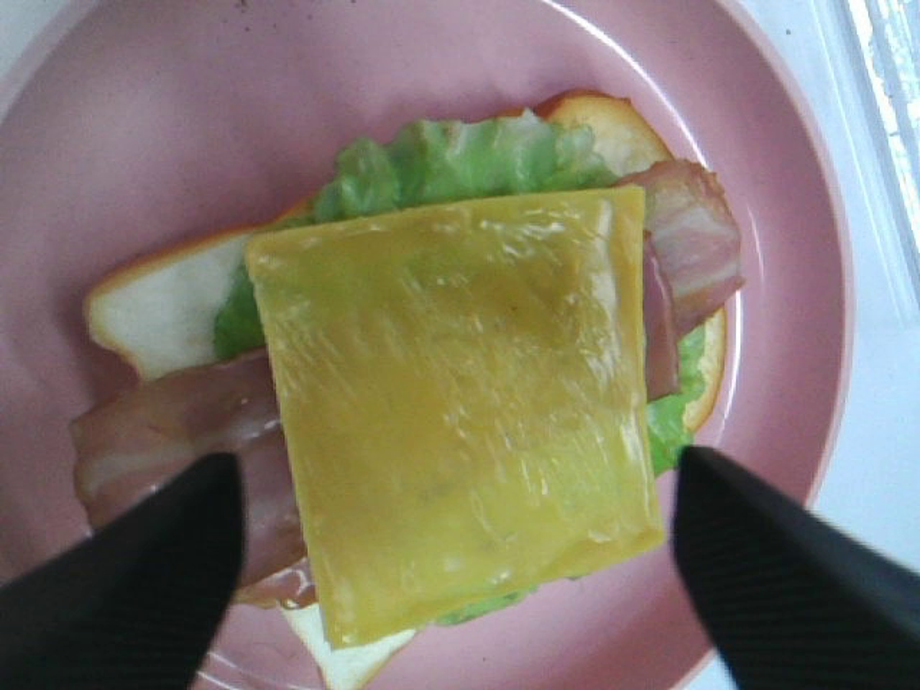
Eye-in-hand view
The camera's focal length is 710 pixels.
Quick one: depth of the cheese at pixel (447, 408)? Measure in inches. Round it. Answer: 5in from the camera.
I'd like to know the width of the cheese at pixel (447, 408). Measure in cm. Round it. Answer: It's about 7cm across.
